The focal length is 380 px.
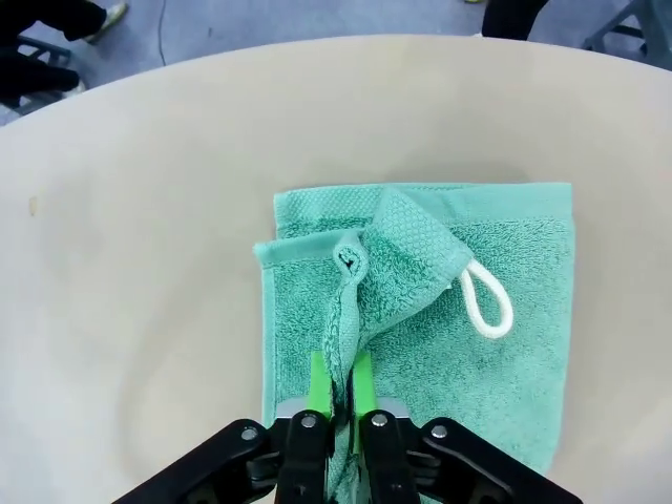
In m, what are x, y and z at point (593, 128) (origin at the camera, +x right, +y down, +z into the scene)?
(0.154, -0.080, 0.184)

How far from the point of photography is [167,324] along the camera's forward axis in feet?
0.830

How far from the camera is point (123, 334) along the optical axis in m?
0.264

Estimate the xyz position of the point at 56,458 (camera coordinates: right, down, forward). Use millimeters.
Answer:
(-329, 230, 311)

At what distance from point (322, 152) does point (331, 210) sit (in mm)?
38

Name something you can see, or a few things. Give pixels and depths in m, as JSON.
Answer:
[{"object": "mint green towel", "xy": [504, 316], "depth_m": 0.162}]

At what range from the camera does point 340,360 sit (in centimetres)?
13.1

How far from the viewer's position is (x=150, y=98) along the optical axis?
24.7cm

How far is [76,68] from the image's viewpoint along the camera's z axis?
1.378m

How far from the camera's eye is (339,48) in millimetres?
214

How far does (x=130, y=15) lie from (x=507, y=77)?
5.958 ft

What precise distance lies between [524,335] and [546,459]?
0.078 metres

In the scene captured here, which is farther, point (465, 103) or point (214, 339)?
point (214, 339)

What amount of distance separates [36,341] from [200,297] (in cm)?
23.2

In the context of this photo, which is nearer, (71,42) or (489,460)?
(489,460)

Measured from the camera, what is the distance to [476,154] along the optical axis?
201 mm

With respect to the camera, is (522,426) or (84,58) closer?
(522,426)

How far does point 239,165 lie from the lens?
23.3 cm
